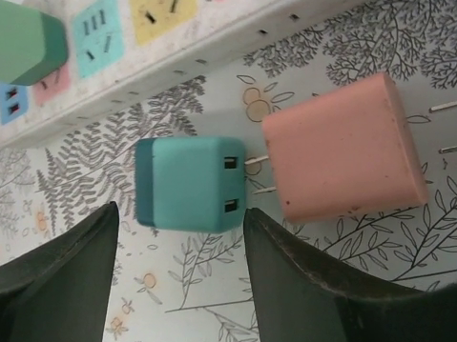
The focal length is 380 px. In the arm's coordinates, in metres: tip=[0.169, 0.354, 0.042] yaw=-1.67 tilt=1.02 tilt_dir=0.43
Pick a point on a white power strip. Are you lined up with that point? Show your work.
White power strip: pixel (279, 22)
Where the gripper would land if lowered straight down: (191, 214)
Error right in the image ≈ 0.033 m
Error up in the image ≈ 0.074 m
Image right, in the arm's axes = (cos(yaw), sin(yaw)) = (cos(-1.67), sin(-1.67)) = (-0.099, -0.995)
Image up, in the arm's axes = (-sin(yaw), cos(yaw)) = (0.995, -0.099)
Move = error right × image right + error up × image up = 0.033 × (-0.099, -0.995) + 0.074 × (0.995, -0.099) = (0.070, -0.040) m
Target = tip + move = (0.169, 0.354) + (0.070, -0.040) = (0.239, 0.314) m
Distance to move = √(0.070² + (-0.040)²) = 0.081 m
Lined up (within 0.02 m)? 0.081 ≥ 0.02, so no
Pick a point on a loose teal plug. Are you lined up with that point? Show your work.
Loose teal plug: pixel (191, 183)
Where the gripper would land if lowered straight down: (191, 214)
Error right in the image ≈ 0.000 m
Error up in the image ≈ 0.013 m
Image right, in the arm's axes = (cos(yaw), sin(yaw)) = (cos(-1.67), sin(-1.67)) = (-0.099, -0.995)
Image up, in the arm's axes = (-sin(yaw), cos(yaw)) = (0.995, -0.099)
Move = error right × image right + error up × image up = 0.000 × (-0.099, -0.995) + 0.013 × (0.995, -0.099) = (0.013, -0.001) m
Target = tip + move = (0.169, 0.354) + (0.013, -0.001) = (0.182, 0.353) m
Distance to move = √(0.013² + (-0.001)²) = 0.013 m
Lined up (within 0.02 m)? 0.013 < 0.02, so yes
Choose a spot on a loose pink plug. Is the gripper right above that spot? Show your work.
Loose pink plug: pixel (343, 147)
Where the gripper would land if lowered straight down: (191, 214)
Error right in the image ≈ 0.060 m
Error up in the image ≈ 0.028 m
Image right, in the arm's axes = (cos(yaw), sin(yaw)) = (cos(-1.67), sin(-1.67)) = (-0.099, -0.995)
Image up, in the arm's axes = (-sin(yaw), cos(yaw)) = (0.995, -0.099)
Move = error right × image right + error up × image up = 0.060 × (-0.099, -0.995) + 0.028 × (0.995, -0.099) = (0.022, -0.062) m
Target = tip + move = (0.169, 0.354) + (0.022, -0.062) = (0.191, 0.292) m
Distance to move = √(0.022² + (-0.062)²) = 0.066 m
Lined up (within 0.02 m)? 0.066 ≥ 0.02, so no
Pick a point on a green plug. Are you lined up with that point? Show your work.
Green plug: pixel (2, 38)
Where the gripper would land if lowered straight down: (191, 214)
Error right in the image ≈ -0.076 m
Error up in the image ≈ 0.077 m
Image right, in the arm's axes = (cos(yaw), sin(yaw)) = (cos(-1.67), sin(-1.67)) = (-0.099, -0.995)
Image up, in the arm's axes = (-sin(yaw), cos(yaw)) = (0.995, -0.099)
Move = error right × image right + error up × image up = -0.076 × (-0.099, -0.995) + 0.077 × (0.995, -0.099) = (0.084, 0.068) m
Target = tip + move = (0.169, 0.354) + (0.084, 0.068) = (0.253, 0.422) m
Distance to move = √(0.084² + 0.068²) = 0.108 m
Lined up (within 0.02 m)? 0.108 ≥ 0.02, so no
